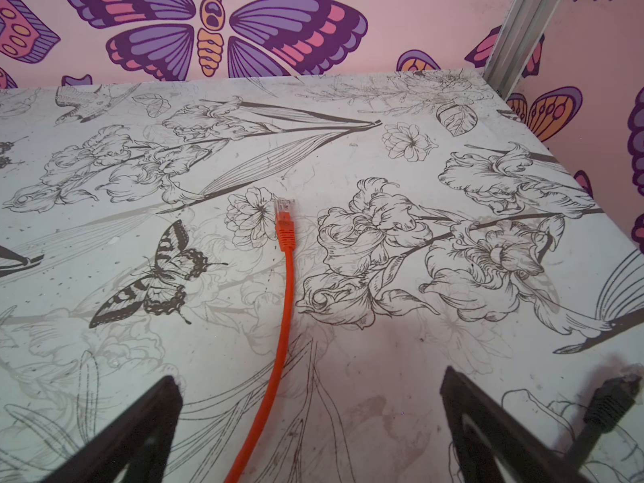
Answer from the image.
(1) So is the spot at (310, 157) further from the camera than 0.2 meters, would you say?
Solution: yep
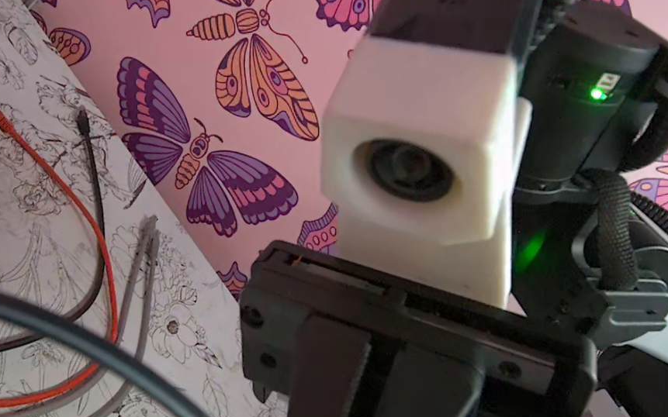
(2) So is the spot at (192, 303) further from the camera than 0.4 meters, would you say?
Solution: yep
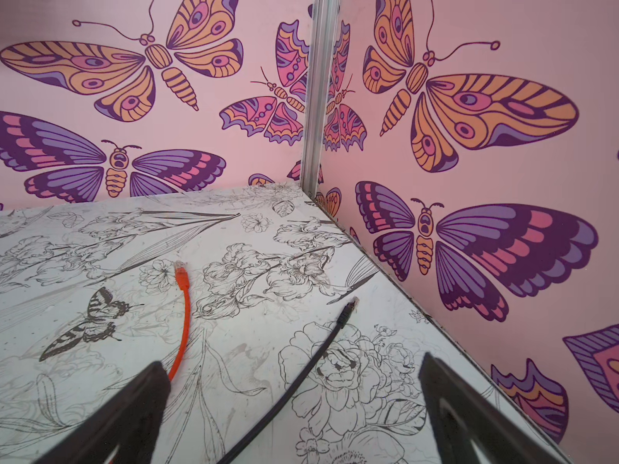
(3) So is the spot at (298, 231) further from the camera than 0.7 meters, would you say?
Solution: nope
